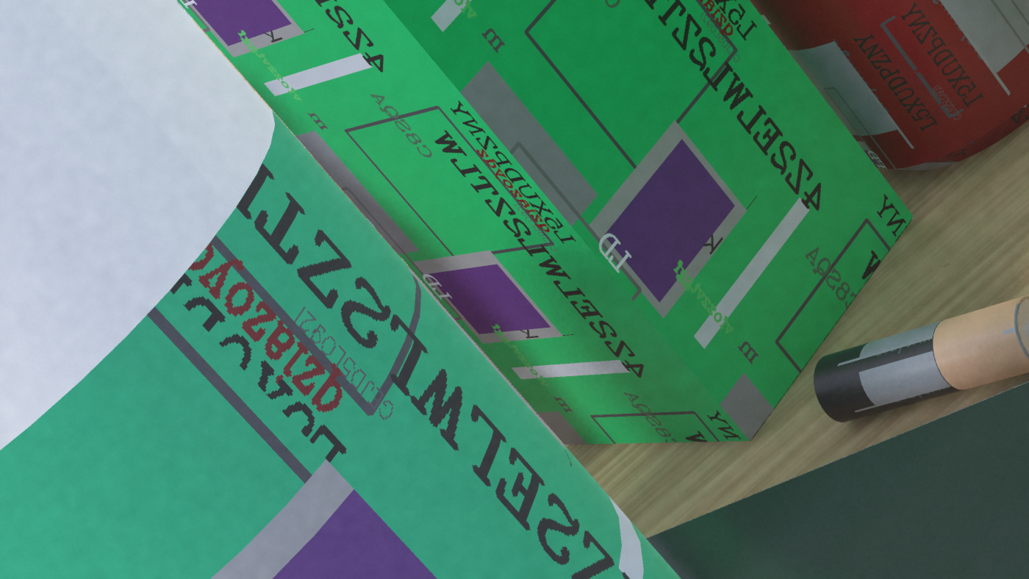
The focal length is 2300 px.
- farther-by the spot at (902, 246) vs the spot at (1018, 337): 8.5 centimetres
- deeper of the spot at (506, 453) and the spot at (890, 96): The spot at (890, 96)
- camera range to the spot at (607, 34): 48.0 centimetres
- the spot at (272, 364) depth (from camera): 28.2 centimetres
- the spot at (627, 500) camera range: 51.1 centimetres
